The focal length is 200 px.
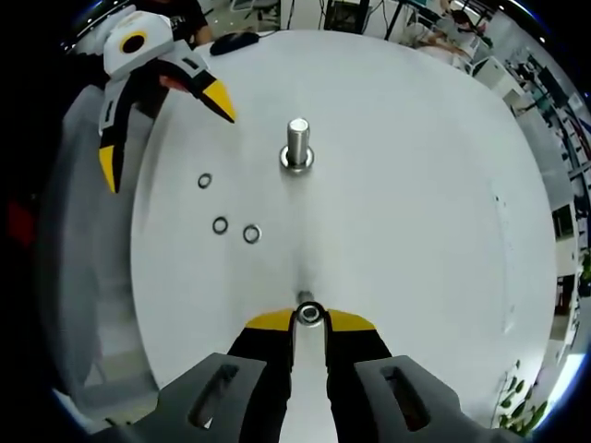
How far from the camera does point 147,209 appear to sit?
0.643 feet

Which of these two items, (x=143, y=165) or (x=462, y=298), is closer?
(x=462, y=298)

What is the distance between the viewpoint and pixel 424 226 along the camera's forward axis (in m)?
0.205

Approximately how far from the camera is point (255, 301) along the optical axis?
0.595 feet

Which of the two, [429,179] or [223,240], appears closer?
[223,240]

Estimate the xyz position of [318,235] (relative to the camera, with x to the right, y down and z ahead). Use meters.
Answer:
(0.016, 0.010, 0.198)

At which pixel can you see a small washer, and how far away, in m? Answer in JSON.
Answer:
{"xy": [309, 315], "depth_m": 0.125}

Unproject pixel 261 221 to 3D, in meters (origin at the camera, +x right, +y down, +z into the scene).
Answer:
(-0.041, -0.005, 0.199)

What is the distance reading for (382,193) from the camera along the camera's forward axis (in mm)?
211

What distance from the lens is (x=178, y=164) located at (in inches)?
8.26

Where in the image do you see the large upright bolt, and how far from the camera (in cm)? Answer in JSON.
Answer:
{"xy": [298, 142], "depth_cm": 15.8}

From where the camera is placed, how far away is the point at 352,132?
22.8 centimetres

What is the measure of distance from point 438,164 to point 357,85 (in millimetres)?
180

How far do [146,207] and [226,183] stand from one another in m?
0.121

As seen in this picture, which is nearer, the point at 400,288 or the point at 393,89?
the point at 400,288

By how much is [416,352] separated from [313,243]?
0.188 metres

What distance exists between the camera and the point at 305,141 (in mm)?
160

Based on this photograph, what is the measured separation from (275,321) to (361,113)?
0.272 meters

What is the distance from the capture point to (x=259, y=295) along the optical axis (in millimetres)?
183
